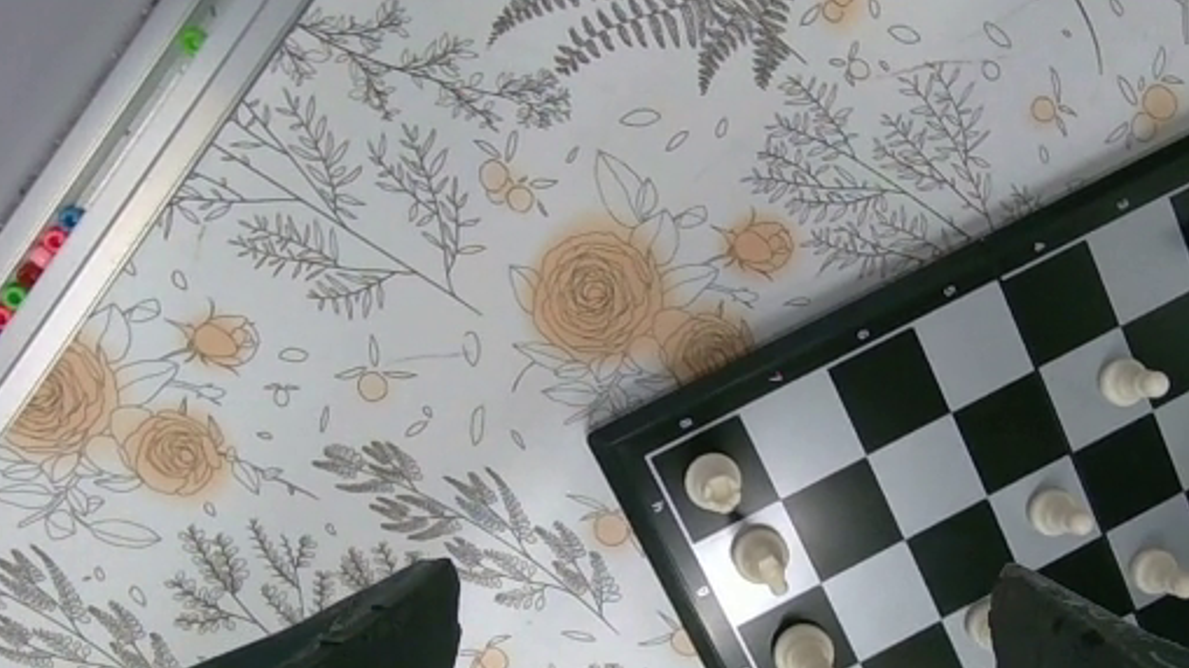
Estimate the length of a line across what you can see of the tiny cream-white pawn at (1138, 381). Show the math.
Real span ≈ 2.3 cm
Edge pixels: (1099, 381), (1169, 381)
Apparent span = 1169 − 1099 = 70 px
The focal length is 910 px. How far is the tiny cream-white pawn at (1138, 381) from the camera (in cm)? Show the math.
Depth = focal length × real span / apparent span = 910 × 2.3 / 70 = 29.9 cm
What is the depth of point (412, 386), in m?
0.291
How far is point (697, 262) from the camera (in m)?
0.297
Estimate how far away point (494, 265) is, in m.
0.289
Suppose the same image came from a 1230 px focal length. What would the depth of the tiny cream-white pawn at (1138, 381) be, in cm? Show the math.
Depth = focal length × real span / apparent span = 1230 × 2.3 / 70 = 40.4 cm
